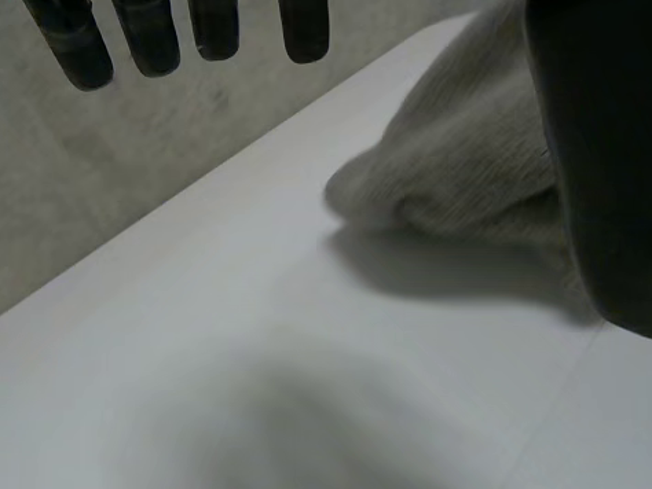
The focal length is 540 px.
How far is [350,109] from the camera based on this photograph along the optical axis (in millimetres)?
715

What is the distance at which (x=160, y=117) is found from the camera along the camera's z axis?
2.120 feet

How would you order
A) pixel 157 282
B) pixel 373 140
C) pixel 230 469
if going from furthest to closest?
pixel 373 140 > pixel 157 282 > pixel 230 469

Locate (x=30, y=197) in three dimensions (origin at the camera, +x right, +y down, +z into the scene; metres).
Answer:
(-0.314, -0.051, 0.565)

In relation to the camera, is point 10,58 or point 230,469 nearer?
point 230,469

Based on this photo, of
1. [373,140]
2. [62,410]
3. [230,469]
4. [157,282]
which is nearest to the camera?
[230,469]

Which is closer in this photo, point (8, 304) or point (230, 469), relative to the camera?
point (230, 469)

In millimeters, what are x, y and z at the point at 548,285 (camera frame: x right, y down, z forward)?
(148, 27, 362)

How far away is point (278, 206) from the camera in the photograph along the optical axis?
557 millimetres

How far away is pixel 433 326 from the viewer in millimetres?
362

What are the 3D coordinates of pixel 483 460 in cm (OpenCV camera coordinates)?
(8.0, 11.0, 27.8)

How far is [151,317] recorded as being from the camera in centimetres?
46.0

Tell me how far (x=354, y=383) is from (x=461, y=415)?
0.070m

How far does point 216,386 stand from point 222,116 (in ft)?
1.396

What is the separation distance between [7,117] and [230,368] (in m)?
0.376

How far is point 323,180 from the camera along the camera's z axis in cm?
57.8

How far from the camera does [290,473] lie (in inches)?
11.87

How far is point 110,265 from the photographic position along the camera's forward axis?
559 mm

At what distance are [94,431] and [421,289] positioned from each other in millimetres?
248

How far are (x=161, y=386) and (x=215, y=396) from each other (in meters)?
0.048

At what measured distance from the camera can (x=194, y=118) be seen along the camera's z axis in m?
0.675

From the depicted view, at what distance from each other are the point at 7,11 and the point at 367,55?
510mm
